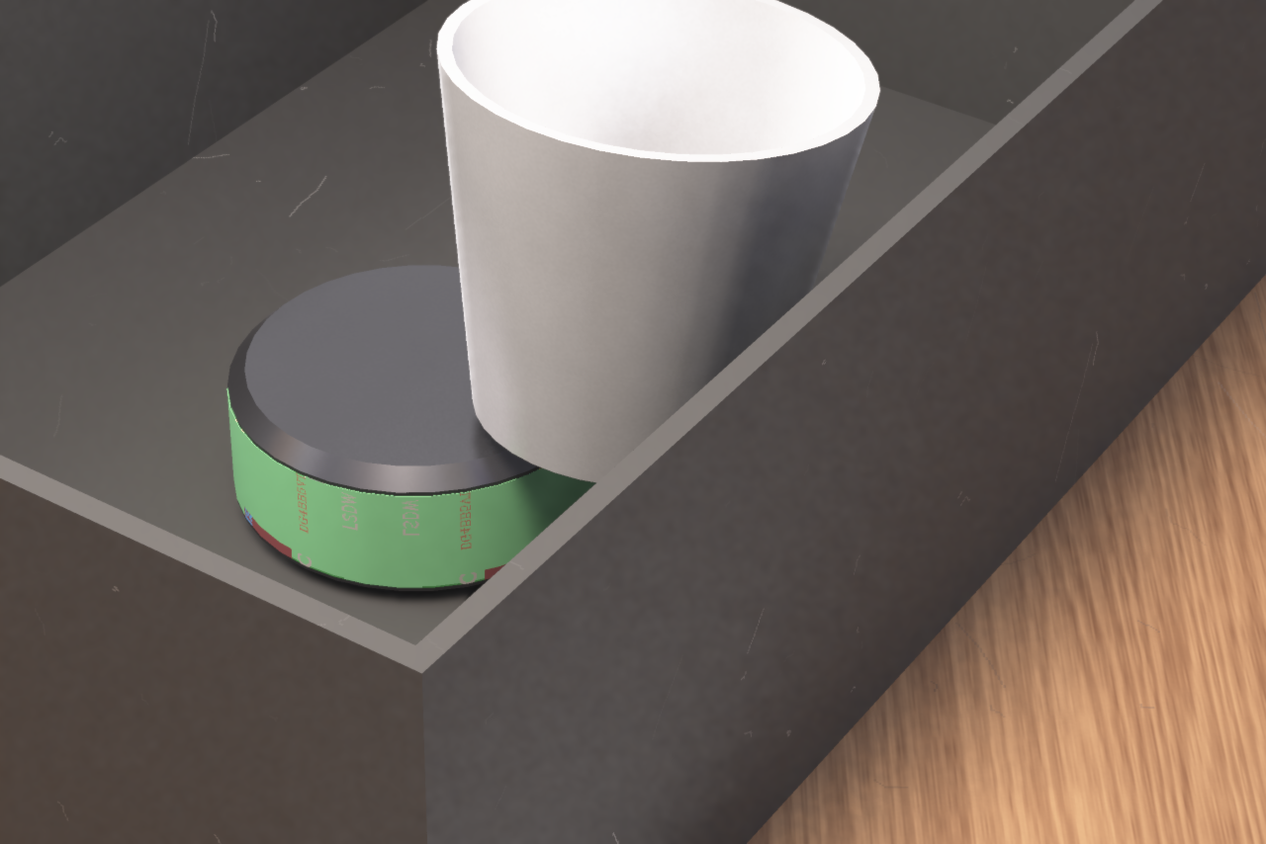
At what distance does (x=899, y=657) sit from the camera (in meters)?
0.675

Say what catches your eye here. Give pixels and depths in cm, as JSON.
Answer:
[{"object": "cup", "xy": [628, 234], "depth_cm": 61.8}]

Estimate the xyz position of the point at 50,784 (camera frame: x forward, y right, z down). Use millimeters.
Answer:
(573, -105, 65)

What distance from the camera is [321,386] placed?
27.40 inches

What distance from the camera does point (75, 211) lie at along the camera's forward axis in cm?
80.3

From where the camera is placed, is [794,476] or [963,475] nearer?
[794,476]

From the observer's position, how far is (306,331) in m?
0.713

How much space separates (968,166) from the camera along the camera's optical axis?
0.618m

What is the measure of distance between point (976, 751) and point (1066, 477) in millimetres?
90

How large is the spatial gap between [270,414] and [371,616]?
49 millimetres

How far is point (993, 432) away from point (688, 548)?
13.2 centimetres

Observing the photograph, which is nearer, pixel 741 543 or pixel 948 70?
pixel 741 543

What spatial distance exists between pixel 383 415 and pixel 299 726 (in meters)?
0.174

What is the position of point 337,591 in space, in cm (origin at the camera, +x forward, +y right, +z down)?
(69.4, -6.5, 3.7)

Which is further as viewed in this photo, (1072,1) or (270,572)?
(1072,1)

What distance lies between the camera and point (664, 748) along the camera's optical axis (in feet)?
1.922

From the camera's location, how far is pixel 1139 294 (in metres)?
0.727

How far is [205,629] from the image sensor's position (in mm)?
522
